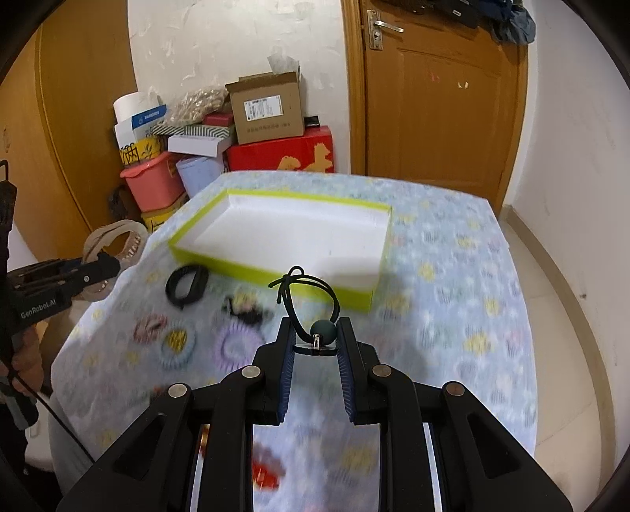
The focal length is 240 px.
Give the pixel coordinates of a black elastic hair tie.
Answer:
(311, 292)

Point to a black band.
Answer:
[187,286]

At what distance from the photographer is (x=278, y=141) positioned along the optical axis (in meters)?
0.782

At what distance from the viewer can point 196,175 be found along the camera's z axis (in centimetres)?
75.8

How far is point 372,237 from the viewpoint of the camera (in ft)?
1.020

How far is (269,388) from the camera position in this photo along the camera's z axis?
6.8 centimetres

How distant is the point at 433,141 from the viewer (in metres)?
0.875

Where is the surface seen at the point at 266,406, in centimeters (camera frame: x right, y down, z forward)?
(-1.4, 4.2, 6.2)

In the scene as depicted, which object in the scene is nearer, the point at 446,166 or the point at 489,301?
the point at 489,301

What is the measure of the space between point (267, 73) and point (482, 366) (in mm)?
1042

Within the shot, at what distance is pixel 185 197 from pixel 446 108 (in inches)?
46.02

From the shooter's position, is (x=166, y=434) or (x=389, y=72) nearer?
(x=166, y=434)

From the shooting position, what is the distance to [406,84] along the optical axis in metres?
0.707

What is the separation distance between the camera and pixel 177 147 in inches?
27.08

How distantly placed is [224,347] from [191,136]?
2.566ft

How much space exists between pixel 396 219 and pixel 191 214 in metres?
0.359

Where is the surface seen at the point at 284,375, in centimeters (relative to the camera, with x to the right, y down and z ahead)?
(-1.0, 3.8, 7.6)

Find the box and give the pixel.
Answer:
(276, 272)

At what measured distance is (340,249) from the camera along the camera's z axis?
0.982 ft

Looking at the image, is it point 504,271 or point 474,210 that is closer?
point 504,271
